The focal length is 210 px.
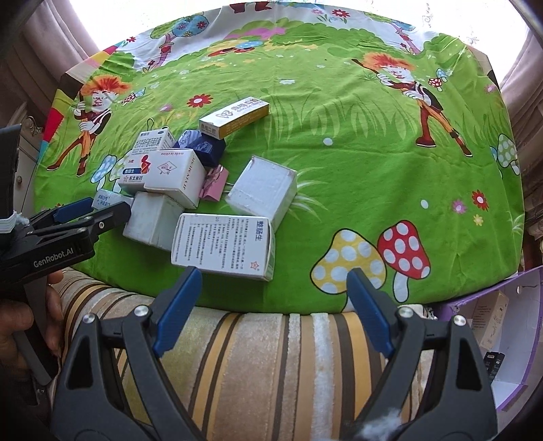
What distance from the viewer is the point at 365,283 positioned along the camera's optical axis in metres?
0.094

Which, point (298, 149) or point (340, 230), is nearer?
point (340, 230)

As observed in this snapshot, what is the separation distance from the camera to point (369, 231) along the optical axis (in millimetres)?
169

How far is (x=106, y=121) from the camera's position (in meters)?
0.281

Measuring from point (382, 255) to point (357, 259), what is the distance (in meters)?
0.025

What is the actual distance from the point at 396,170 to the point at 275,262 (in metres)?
0.154

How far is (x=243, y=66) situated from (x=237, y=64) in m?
0.017

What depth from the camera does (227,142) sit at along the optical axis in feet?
0.718

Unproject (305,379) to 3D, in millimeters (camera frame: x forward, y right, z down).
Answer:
(87, 17, 93)

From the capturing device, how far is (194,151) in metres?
0.188

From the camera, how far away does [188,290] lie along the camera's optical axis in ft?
0.304

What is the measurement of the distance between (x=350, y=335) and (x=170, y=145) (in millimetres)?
234

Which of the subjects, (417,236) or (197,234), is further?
(417,236)

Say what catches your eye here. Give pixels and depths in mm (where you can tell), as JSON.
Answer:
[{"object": "dark blue box", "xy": [203, 147], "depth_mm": 188}, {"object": "striped cushion", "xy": [271, 356], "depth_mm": 101}, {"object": "text-covered carton", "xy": [222, 246], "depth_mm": 134}, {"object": "plain white cube", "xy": [261, 190], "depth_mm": 155}, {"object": "pink binder clip", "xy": [213, 185], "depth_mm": 187}, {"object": "purple box", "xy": [509, 339]}]

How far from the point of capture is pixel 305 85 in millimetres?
250

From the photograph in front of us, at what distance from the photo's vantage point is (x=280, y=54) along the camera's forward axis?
29.6 centimetres

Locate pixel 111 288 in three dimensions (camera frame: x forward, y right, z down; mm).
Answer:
(161, -176, 84)

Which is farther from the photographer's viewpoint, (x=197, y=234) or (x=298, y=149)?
(x=298, y=149)
